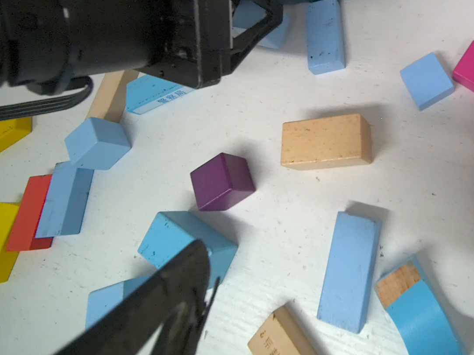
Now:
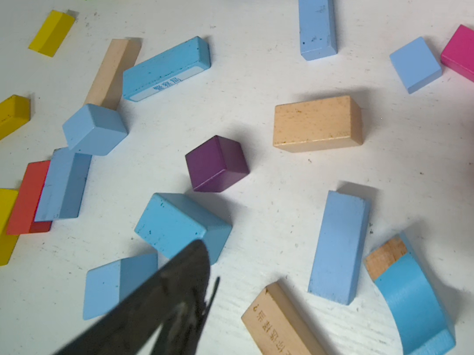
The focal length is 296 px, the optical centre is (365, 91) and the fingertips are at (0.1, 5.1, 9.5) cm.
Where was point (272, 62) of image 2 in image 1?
[279, 75]
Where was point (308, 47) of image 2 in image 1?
[316, 62]
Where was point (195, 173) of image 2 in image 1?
[200, 192]
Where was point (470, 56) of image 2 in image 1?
out of view
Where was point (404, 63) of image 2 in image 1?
[414, 79]
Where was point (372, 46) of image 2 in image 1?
[382, 61]
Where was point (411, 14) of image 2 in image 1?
[421, 28]
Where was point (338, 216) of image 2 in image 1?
[347, 238]
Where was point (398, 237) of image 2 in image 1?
[411, 263]
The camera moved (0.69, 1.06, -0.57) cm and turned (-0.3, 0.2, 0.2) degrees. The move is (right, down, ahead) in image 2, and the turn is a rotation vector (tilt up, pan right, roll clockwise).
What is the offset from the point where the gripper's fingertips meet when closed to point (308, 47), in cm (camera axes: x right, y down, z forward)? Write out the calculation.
Same point in image 1: (316, 62)
Lens distortion: small, but non-square pixels can throw off triangulation
Depth ≈ 25.3 cm
Right of the camera ≈ -4.9 cm
Down from the camera ≈ -3.5 cm
From the fingertips = (right, down, depth) − fingertips = (-4.9, -3.5, 25.3) − (0.1, 5.1, 9.5) = (-5.0, -8.6, 15.8) cm
If I closed now, would that point be between the fingertips? no
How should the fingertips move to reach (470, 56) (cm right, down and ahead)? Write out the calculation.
Same point in image 1: out of view, so can't triangulate
Depth ≈ 21.6 cm
Right of the camera ≈ 7.7 cm
Down from the camera ≈ -2.4 cm
From the fingertips = (right, down, depth) − fingertips = (7.7, -2.4, 21.6) − (0.1, 5.1, 9.5) = (7.6, -7.5, 12.1) cm
If I closed now, would that point be between the fingertips? no
